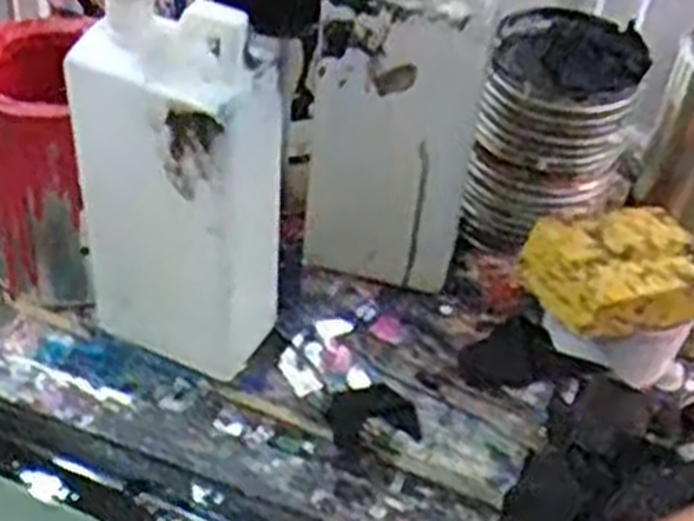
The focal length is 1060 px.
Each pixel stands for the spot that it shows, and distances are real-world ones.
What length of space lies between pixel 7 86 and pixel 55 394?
7.17 inches

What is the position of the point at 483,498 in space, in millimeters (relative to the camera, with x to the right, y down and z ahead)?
(74, 130, 577)

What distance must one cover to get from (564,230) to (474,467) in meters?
0.146

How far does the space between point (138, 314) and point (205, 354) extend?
0.048 meters

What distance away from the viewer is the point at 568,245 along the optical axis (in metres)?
0.607

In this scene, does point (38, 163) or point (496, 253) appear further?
point (496, 253)

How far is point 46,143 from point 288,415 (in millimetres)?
209

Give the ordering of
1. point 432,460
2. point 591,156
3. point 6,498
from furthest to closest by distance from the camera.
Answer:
point 591,156 > point 432,460 > point 6,498

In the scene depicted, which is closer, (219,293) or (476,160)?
(219,293)

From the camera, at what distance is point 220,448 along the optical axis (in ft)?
1.697

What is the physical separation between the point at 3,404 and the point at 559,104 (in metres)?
0.366

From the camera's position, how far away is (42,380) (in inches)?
21.69

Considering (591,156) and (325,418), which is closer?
(325,418)

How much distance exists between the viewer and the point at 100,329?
644 mm

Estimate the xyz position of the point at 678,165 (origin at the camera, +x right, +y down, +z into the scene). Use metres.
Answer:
(0.229, -0.066, 0.751)

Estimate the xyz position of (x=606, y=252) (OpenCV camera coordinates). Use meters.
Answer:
(0.148, -0.005, 0.614)

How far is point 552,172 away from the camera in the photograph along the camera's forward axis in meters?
0.681

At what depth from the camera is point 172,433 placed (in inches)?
20.75

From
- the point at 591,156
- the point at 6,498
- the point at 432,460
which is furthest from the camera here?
the point at 591,156

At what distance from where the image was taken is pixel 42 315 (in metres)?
0.664

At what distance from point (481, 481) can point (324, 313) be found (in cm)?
15.3

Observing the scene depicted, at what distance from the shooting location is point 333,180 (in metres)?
0.658

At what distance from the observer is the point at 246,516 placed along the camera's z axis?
1.652 feet
